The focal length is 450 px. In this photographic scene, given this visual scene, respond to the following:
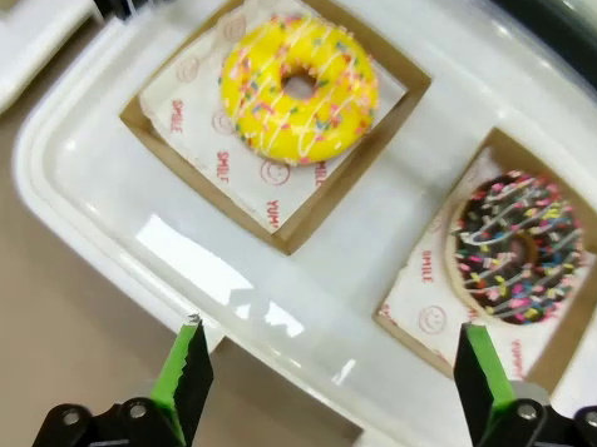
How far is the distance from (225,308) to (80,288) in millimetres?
94

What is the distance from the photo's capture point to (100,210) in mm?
262

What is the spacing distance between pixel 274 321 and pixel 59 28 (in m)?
0.239

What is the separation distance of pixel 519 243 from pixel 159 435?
0.227 m

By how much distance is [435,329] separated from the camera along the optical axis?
27.2 centimetres

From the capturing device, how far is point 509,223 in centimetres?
24.4

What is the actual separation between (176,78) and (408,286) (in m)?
0.193

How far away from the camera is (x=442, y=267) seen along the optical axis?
0.277m

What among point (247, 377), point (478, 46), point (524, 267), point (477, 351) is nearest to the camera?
point (477, 351)

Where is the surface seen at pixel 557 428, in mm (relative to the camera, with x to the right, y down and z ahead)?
(58, 47, 84)

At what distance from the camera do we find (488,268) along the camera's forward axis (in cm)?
24.0

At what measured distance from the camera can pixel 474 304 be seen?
0.255 m

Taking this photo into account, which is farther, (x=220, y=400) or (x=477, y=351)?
(x=220, y=400)

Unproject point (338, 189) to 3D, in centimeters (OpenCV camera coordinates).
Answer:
(2.3, -2.0, 26.1)

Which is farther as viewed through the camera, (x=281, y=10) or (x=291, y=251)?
(x=281, y=10)

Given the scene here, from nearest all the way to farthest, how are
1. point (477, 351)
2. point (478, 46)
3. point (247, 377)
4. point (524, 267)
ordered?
point (477, 351)
point (524, 267)
point (247, 377)
point (478, 46)

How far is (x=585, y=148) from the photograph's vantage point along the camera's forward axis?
0.989ft

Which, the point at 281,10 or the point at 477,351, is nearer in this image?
the point at 477,351

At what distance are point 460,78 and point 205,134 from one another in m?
0.182

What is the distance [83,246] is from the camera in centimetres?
23.9

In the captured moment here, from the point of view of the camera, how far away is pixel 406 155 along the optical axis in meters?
0.286

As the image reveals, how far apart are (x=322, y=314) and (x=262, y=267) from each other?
1.80 inches

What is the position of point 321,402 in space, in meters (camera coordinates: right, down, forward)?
(0.014, 0.111, 0.267)
